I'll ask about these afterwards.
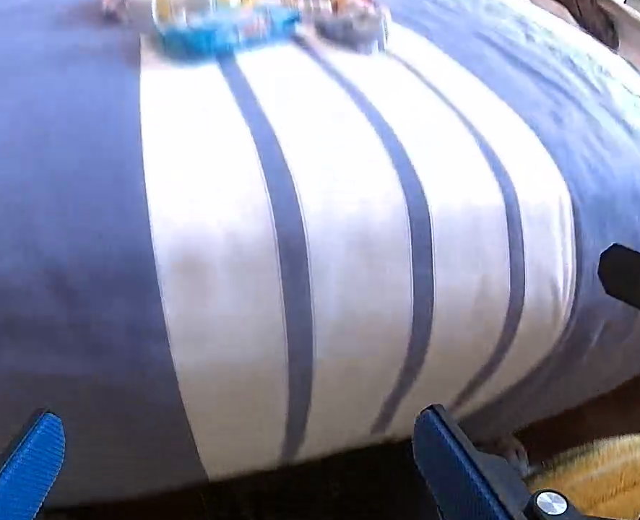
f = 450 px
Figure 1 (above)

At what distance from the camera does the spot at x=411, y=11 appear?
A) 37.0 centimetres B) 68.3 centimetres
A)

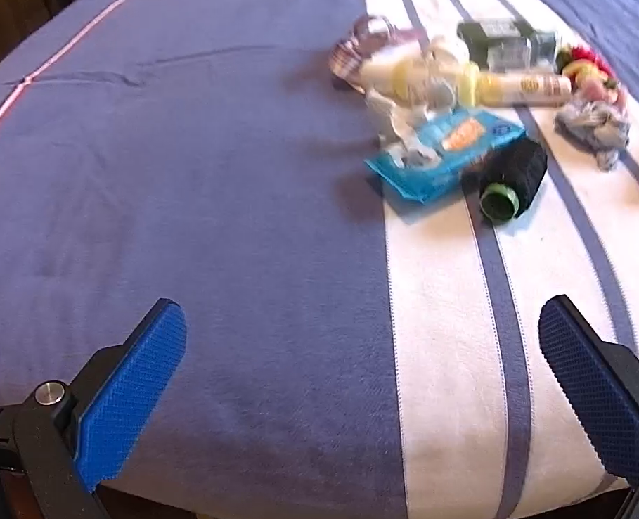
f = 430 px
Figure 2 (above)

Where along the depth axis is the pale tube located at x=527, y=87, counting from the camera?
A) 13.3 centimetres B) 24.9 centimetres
B)

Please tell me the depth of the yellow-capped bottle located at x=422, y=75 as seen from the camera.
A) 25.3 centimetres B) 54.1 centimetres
A)

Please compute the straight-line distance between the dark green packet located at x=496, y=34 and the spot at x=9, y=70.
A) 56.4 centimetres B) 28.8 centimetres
A)

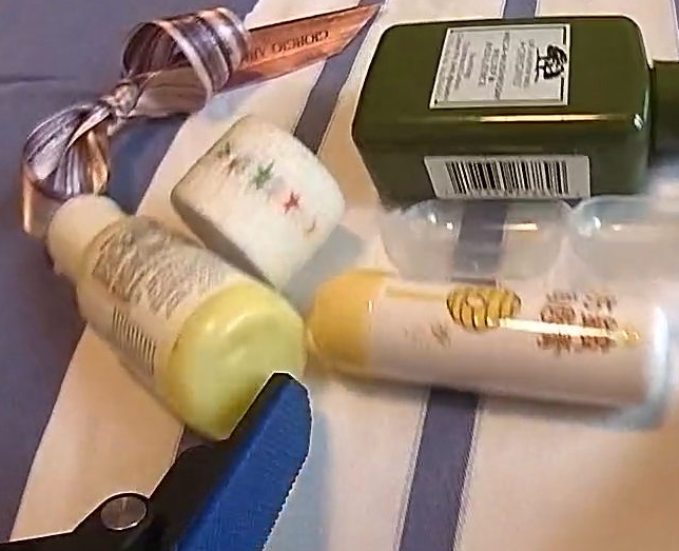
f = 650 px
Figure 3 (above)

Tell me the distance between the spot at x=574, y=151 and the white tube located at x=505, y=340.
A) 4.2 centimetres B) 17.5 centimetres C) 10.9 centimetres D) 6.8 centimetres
A)

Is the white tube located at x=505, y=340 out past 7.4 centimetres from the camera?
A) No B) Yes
B)

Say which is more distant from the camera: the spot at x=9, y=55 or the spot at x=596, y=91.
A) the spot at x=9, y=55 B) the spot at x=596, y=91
A)

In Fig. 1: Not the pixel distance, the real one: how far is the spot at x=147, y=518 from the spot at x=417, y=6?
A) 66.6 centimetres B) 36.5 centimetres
A)

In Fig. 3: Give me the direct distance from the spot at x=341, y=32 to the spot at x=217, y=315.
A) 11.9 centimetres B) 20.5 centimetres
A)

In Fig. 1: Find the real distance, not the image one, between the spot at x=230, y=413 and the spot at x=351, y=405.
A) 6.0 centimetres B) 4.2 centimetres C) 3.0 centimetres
A)

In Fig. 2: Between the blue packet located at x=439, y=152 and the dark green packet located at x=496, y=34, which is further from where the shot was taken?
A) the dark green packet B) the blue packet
A)

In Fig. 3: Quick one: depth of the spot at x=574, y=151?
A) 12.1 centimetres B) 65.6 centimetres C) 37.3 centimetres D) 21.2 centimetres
A)

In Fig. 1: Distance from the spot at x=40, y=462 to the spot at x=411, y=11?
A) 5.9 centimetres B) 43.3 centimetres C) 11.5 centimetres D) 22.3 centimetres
B)

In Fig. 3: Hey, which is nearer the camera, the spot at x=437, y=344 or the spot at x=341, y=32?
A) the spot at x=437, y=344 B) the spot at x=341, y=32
A)

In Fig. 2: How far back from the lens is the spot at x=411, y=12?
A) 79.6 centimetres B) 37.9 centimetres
B)

